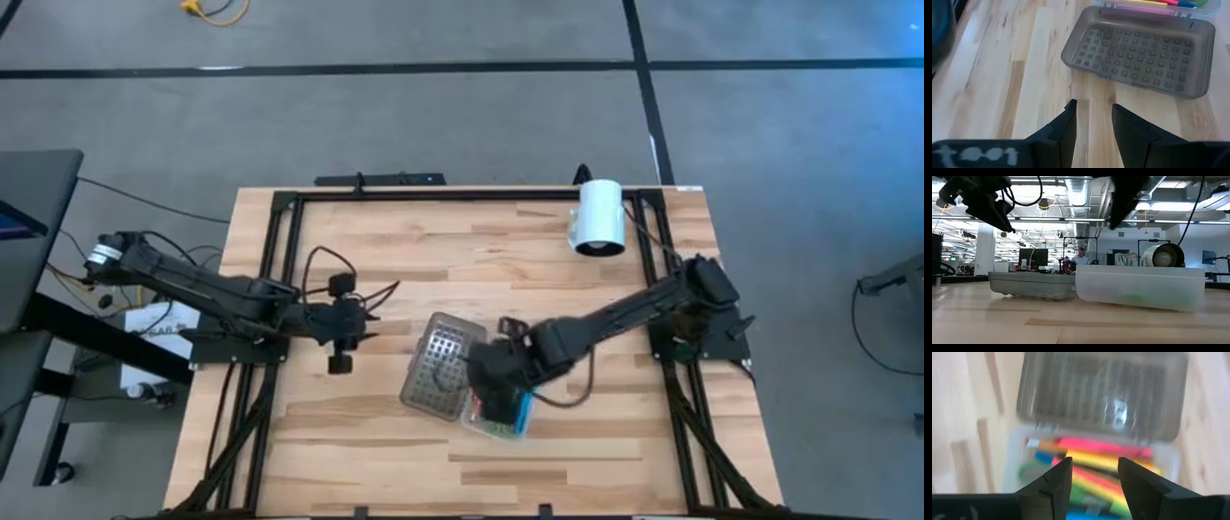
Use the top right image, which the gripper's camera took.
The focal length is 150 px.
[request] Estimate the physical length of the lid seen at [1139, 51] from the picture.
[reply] 251 mm.
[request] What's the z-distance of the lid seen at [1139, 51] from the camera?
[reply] 270 mm.
